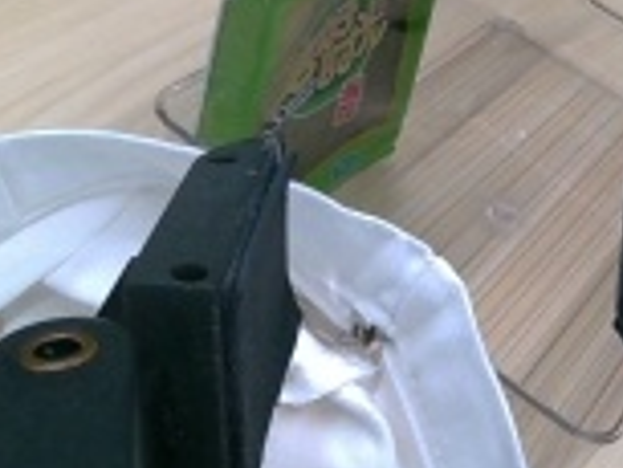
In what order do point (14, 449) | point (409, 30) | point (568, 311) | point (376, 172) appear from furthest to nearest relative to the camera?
point (376, 172) → point (568, 311) → point (409, 30) → point (14, 449)

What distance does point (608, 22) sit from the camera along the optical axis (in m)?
0.469

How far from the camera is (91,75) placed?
1.216 feet

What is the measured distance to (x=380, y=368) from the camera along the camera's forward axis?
0.700 feet

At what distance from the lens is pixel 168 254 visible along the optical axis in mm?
85

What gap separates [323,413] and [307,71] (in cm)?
10.0

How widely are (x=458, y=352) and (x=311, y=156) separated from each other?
121 mm

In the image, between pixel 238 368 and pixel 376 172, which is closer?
pixel 238 368

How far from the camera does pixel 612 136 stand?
16.12 inches

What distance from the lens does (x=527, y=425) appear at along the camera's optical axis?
11.70 inches

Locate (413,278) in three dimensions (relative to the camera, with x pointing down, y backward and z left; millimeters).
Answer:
(10, -204, -24)

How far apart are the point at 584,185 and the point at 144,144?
0.793ft

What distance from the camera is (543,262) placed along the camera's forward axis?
0.347 metres

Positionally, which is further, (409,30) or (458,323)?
(409,30)

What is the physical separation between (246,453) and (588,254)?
0.296 m

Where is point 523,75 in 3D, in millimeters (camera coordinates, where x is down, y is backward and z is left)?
(-79, -428, -106)

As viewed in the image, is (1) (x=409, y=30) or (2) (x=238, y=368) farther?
(1) (x=409, y=30)

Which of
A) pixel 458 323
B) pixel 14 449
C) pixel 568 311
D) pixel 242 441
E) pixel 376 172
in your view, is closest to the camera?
pixel 14 449

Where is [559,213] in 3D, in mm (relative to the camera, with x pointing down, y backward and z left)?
(-9, -368, -106)

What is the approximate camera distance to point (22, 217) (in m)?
0.215

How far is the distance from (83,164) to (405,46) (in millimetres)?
141

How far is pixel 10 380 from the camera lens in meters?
0.072
